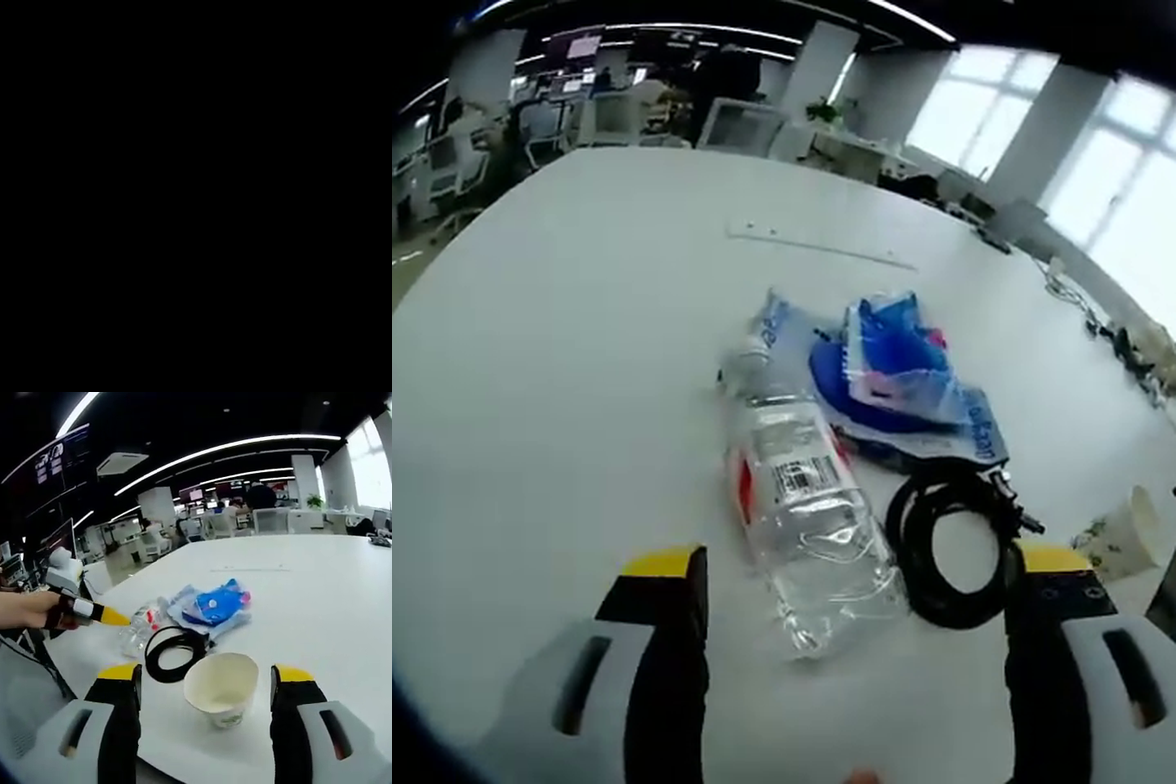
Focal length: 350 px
(1) The thin strip located at (813, 246) and the blue plastic bag located at (894, 386): distance? Measure in mm. Just the number.
Solution: 291
(2) Pixel (613, 580) and the paper cup located at (1123, 531): distance? Measure in mm. Just the number.
Solution: 316
(3) Pixel (758, 435) and pixel (869, 453): distance? Measure in mm. Just the number.
Solution: 102
(4) Pixel (1022, 310) and pixel (852, 248): distance? Measure in mm. Just the number.
Solution: 388
(5) Pixel (1034, 454) and pixel (985, 158): distance? Measure in mm. Just the number.
Solution: 3527
